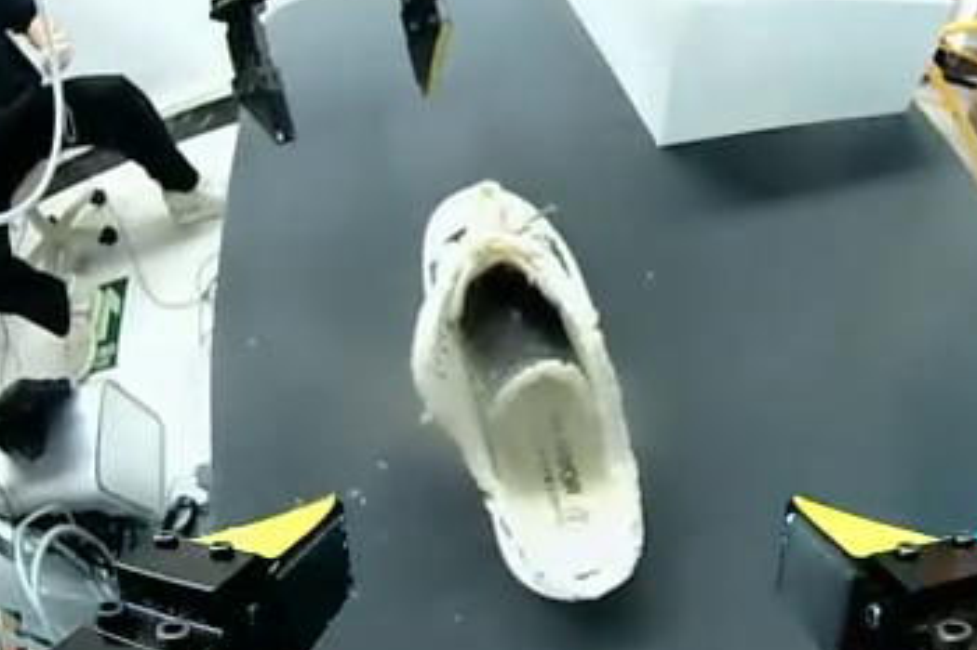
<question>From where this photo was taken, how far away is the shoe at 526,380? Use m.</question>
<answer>0.273</answer>
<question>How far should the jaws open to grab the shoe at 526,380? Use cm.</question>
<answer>8.6</answer>
